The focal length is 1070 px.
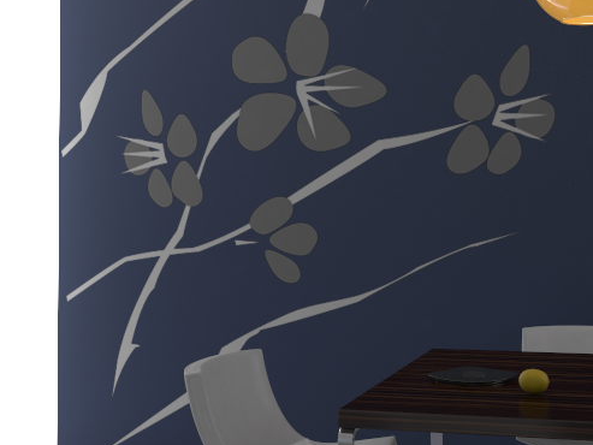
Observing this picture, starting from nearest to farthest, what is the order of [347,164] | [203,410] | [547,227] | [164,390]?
[203,410]
[547,227]
[347,164]
[164,390]

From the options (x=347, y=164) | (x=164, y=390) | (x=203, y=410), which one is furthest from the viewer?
(x=164, y=390)

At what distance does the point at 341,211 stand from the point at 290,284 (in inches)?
16.8

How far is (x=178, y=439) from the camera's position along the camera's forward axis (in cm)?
528

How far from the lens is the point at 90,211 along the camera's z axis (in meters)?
5.42

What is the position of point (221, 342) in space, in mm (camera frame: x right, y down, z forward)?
(-352, 568, 5191)

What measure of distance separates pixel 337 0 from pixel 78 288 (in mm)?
1925

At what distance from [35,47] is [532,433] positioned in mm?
3996

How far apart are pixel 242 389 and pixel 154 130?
77.4 inches

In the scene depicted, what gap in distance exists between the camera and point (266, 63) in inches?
200

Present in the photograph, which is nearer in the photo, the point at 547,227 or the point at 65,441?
the point at 547,227

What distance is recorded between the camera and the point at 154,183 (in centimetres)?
530

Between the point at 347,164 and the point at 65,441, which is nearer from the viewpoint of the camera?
the point at 347,164

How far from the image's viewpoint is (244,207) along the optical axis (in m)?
5.14

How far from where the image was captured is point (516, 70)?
468 cm

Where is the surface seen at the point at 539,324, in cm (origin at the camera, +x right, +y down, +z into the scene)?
(107, 45, 468)

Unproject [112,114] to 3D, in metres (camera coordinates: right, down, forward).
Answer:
(-0.91, -0.54, 5.36)

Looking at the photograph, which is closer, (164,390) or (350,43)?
(350,43)

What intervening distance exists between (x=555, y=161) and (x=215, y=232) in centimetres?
165

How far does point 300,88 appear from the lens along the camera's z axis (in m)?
5.03

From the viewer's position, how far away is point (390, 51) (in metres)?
4.87

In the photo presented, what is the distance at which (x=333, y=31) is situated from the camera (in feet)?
16.3

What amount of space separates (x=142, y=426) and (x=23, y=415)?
79 centimetres
